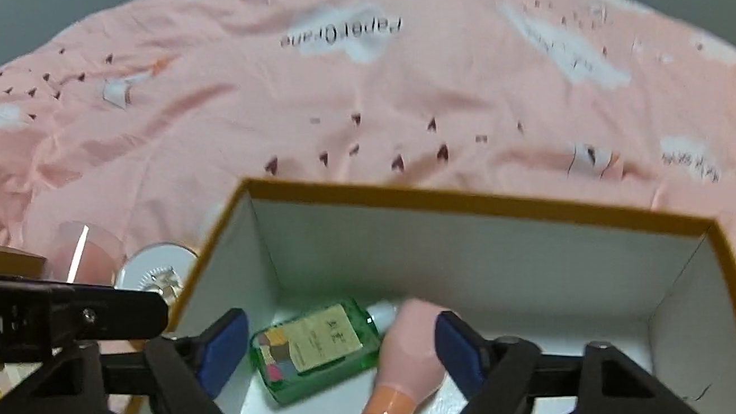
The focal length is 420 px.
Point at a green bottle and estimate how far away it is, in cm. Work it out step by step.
Location: (304, 355)
Opposite edges: (314, 311), (343, 380)
Size in the image = √((343 - 314)² + (380 - 311)²) = 75 px
True size ≈ 4.9 cm
Depth = focal length × true size / size in the image = 420 × 4.9 / 75 = 27.4 cm
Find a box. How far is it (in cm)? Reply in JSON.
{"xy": [563, 276], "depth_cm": 24.2}
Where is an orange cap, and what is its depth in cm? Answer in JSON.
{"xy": [388, 405], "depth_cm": 21.8}
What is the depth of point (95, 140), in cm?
37.2
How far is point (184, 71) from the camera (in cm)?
47.4
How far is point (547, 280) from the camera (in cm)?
24.8
